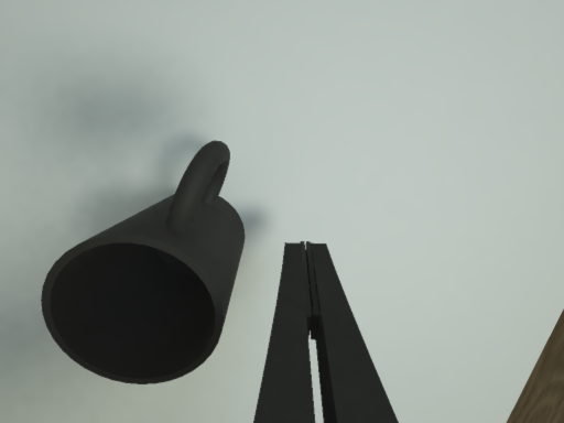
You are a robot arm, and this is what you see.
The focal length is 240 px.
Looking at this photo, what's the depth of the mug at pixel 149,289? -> approximately 14.4 cm
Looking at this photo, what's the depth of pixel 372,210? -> approximately 17.3 cm
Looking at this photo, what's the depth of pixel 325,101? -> approximately 15.3 cm
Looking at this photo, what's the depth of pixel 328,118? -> approximately 15.5 cm
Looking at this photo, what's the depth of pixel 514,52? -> approximately 15.0 cm
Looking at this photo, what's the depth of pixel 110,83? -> approximately 14.4 cm
